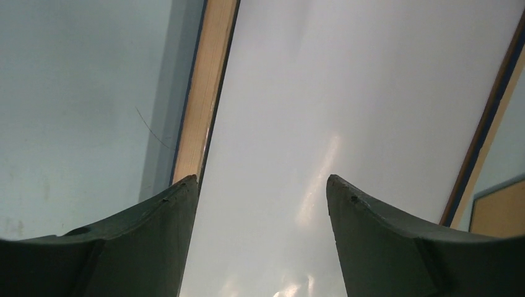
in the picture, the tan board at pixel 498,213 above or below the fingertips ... below
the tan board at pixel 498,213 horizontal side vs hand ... right
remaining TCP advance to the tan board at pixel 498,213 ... 9 centimeters
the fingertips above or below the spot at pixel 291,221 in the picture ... above
